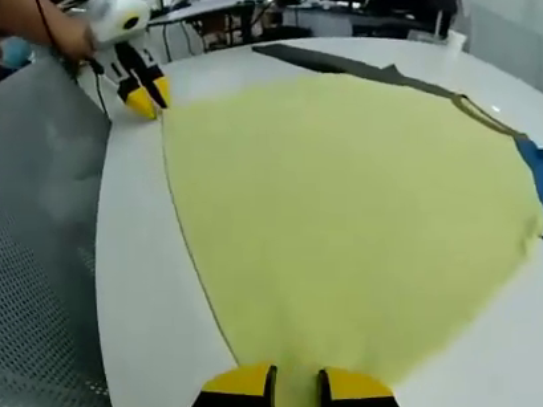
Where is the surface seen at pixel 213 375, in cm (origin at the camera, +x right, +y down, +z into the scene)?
(-3.0, 8.2, 11.5)

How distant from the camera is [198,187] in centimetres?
22.1

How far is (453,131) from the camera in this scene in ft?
0.903

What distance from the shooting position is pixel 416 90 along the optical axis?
37.1cm

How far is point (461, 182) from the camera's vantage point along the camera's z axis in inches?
8.13

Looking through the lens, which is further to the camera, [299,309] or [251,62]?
[251,62]

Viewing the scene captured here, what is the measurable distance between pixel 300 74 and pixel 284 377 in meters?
0.428

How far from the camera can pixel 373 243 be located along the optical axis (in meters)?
0.166

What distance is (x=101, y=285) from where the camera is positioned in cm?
15.9

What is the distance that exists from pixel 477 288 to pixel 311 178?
14.4cm

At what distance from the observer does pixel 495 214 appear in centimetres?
17.7

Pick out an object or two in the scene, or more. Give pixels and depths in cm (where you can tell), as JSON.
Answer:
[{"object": "white round table", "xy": [515, 398]}, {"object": "yellow garment", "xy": [356, 212], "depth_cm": 18.7}]

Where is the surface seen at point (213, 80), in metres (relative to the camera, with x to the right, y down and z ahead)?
(-0.101, -0.212, 0.441)

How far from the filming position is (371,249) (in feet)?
0.533

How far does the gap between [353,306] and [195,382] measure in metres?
0.091

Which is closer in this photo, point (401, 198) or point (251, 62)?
point (401, 198)

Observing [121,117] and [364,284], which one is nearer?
[364,284]

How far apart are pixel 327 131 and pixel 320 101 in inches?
3.21
